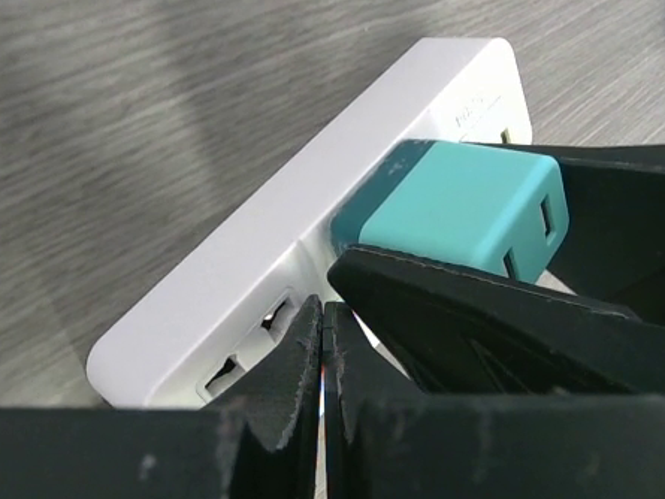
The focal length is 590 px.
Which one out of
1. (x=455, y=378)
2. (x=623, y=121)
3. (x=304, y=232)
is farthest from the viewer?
(x=623, y=121)

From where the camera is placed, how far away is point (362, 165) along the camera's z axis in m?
0.16

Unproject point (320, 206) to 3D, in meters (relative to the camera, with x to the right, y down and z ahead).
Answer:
(-0.003, -0.011, 0.152)

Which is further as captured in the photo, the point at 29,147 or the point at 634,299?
the point at 634,299

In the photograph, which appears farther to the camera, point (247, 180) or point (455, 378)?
point (247, 180)

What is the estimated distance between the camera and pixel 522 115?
0.20m

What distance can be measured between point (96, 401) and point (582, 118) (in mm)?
260

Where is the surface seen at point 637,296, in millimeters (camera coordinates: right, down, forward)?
(80, 12, 152)

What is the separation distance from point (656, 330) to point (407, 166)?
0.245 feet

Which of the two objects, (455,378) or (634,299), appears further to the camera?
(634,299)

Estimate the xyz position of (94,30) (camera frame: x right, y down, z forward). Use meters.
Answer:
(-0.053, -0.049, 0.130)

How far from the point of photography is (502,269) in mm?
125

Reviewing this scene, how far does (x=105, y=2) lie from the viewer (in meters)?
0.13

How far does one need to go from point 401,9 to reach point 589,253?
0.330 ft

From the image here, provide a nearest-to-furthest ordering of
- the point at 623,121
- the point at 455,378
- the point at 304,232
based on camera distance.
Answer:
the point at 455,378 < the point at 304,232 < the point at 623,121

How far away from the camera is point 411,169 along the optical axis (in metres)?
0.15

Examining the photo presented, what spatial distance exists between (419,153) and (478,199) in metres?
0.03

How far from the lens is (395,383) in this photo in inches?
3.47

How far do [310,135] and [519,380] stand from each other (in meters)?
0.10

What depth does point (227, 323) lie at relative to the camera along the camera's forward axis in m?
0.14

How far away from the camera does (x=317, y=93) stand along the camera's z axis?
6.97 inches

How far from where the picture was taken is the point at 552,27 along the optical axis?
25.8 centimetres
